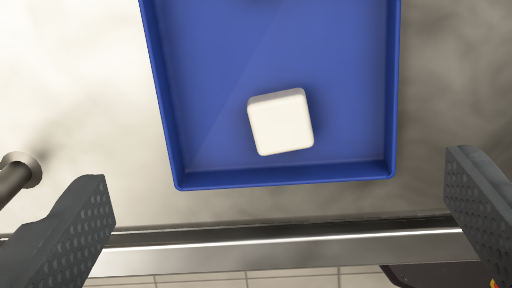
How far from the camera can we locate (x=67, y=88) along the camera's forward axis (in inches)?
12.44

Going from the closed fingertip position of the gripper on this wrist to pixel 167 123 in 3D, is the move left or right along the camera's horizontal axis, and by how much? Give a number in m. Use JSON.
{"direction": "left", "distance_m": 0.059}

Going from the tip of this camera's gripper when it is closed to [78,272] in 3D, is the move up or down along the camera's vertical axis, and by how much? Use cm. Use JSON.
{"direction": "down", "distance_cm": 2.2}

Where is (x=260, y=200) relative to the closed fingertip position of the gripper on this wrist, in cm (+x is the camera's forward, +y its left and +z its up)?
(18.1, 0.3, -2.5)

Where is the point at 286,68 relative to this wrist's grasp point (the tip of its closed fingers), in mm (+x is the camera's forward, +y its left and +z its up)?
(135, -13, 60)

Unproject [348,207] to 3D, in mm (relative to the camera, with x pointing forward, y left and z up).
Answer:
(343, -65, -44)

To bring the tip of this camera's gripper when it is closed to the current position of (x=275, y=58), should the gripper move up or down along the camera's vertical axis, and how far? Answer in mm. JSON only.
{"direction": "up", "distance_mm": 66}

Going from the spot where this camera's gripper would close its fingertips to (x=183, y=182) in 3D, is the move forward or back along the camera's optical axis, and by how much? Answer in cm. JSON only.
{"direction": "forward", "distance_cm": 15.8}

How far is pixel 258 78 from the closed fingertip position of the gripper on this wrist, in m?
0.149

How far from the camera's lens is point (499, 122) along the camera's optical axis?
1.023 feet

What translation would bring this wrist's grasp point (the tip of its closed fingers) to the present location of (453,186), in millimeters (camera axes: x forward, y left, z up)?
(-13, -55, 1)

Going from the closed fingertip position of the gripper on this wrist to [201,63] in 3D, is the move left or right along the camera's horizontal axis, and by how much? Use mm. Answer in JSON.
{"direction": "left", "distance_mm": 39}

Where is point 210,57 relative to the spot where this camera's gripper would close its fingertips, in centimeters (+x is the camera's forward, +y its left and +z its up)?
(13.4, 3.3, 6.7)

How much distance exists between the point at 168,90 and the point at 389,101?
0.135 metres

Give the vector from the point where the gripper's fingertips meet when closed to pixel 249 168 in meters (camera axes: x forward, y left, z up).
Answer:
(0.166, 0.010, -0.002)

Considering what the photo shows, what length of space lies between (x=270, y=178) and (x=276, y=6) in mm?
107

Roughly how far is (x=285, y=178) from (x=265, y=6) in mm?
107

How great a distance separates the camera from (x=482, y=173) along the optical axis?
136 mm

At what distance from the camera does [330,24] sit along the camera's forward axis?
11.25 inches

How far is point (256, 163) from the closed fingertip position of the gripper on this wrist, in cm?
16.5
